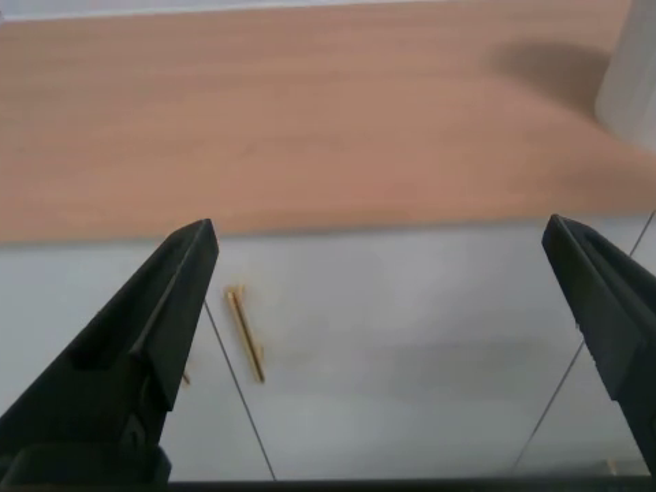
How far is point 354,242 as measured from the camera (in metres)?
0.362

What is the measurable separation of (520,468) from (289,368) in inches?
22.58

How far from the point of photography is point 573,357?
518 millimetres

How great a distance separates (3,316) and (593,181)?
532 mm

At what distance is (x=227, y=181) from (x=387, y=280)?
6.42 inches

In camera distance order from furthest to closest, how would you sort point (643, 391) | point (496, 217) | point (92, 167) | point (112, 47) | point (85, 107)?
point (112, 47) → point (85, 107) → point (92, 167) → point (496, 217) → point (643, 391)

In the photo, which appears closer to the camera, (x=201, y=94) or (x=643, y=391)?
(x=643, y=391)

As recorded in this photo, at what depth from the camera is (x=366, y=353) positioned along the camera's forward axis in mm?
493

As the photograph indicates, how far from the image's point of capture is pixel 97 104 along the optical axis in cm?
50.5

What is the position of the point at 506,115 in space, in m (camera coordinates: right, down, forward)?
(0.181, -0.132, 0.444)

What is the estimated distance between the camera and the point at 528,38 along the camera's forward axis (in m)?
0.623

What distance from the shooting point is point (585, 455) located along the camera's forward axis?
2.601 feet

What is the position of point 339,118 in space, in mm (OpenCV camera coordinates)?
(12, -129, 453)

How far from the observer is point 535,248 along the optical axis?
0.375 metres

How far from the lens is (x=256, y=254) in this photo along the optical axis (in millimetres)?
370

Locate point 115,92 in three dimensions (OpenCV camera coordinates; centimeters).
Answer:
(-24.6, -17.8, 53.0)

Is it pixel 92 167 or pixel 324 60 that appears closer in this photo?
pixel 92 167

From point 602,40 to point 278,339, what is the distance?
0.600 m

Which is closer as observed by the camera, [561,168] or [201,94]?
[561,168]

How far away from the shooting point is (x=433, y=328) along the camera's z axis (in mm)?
462

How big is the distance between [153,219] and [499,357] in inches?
15.80

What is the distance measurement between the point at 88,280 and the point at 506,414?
1.851 feet

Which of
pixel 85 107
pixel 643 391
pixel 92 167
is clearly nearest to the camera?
pixel 643 391
